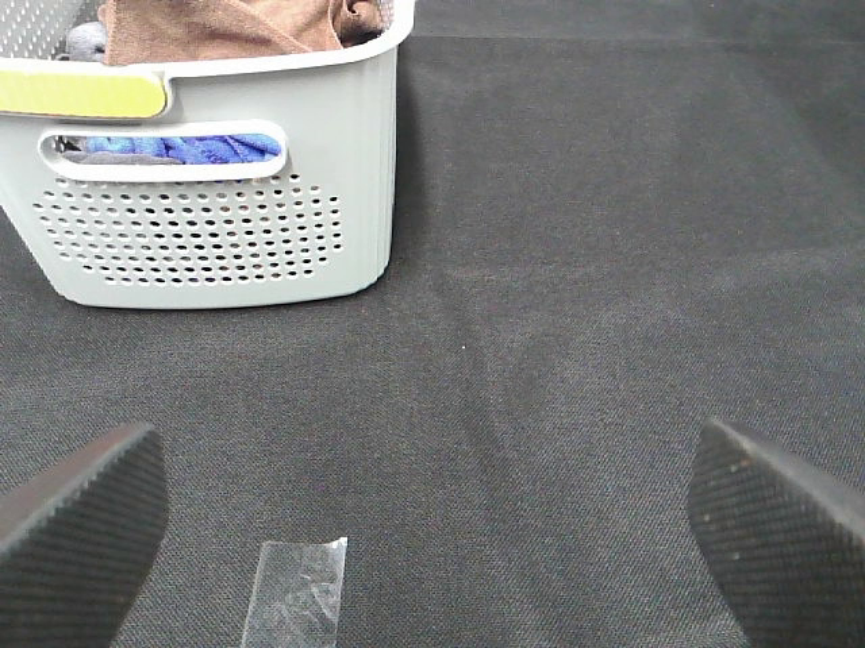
<question>To bring the towel at x=149, y=30 to the white container at x=289, y=228, is the motion to the right or to the left in the image?</question>
<answer>Right.</answer>
<question>with the white container at x=289, y=228 as reference, is the towel at x=149, y=30 up or down in the image</question>
<answer>Up.</answer>
<question>Moving the gripper 680 millimetres ahead, are its fingertips left short of the white container at x=289, y=228?</question>
<answer>No.</answer>
